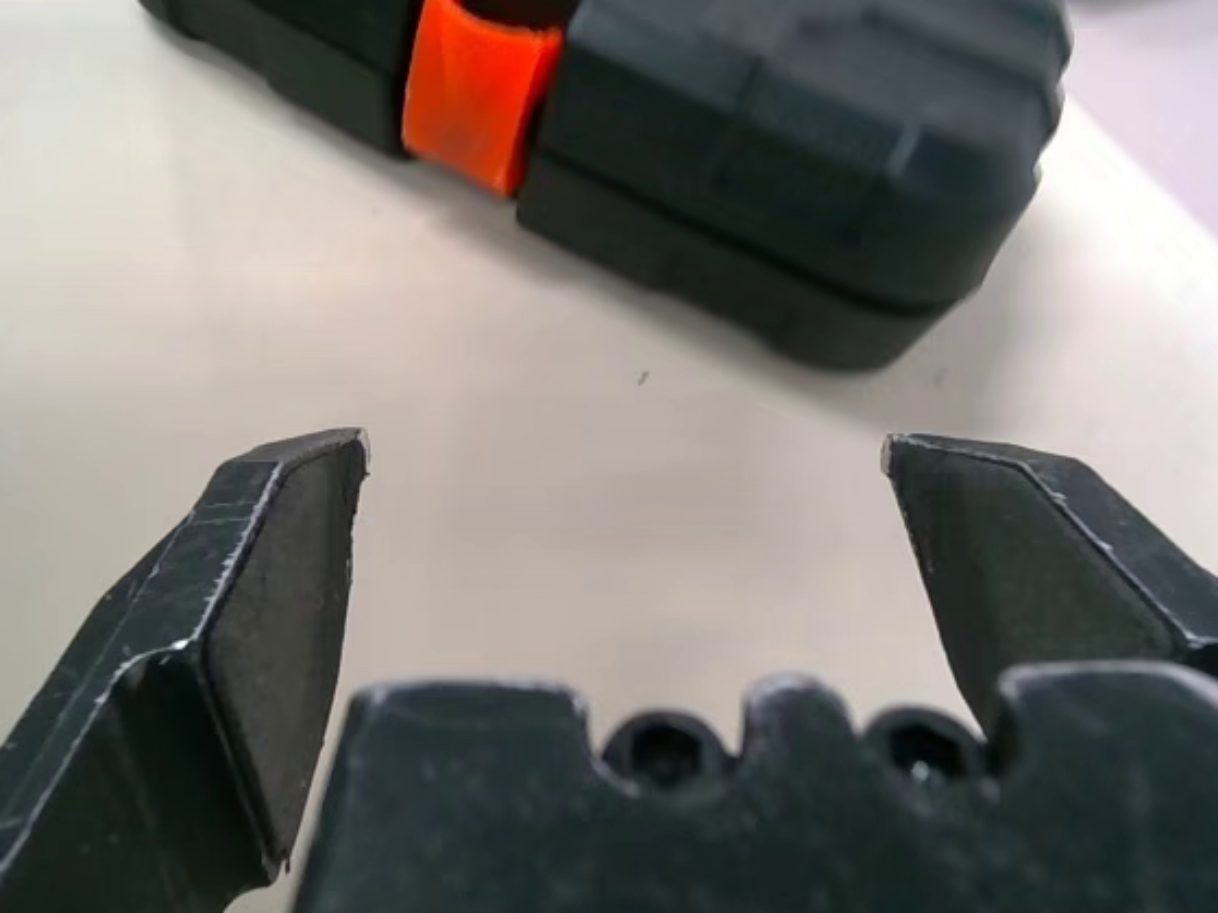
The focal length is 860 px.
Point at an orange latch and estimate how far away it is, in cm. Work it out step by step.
Pixel: (482, 72)
Edges: (449, 166), (493, 22)
Span in pixels = √((493 - 449)² + (166 - 22)²) = 151 px
Actual span ≈ 3.3 cm
Depth = focal length · actual span / span in pixels = 860 · 3.3 / 151 = 18.8 cm
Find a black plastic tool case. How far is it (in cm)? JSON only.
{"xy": [796, 120], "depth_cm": 16.8}
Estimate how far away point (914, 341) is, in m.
0.202
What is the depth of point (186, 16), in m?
0.215
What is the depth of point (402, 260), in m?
0.187
